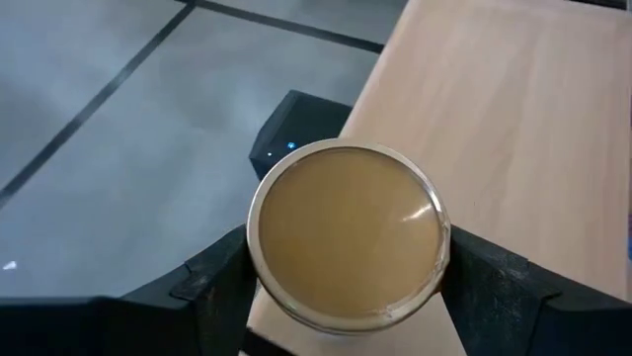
farther one between the point at (275, 282) and the point at (175, 219):
The point at (175, 219).
the point at (267, 219) distance to camera:
0.3 feet.
distance between the point at (275, 282) and the point at (249, 135):
4.7 feet.
Distance (the point at (320, 28), the point at (119, 210)):
4.5 feet.
distance camera to the point at (249, 135):
4.8 feet.
range to the point at (376, 97):
0.9 feet.
farther from camera (the point at (119, 210) vs the point at (320, 28)):
The point at (320, 28).
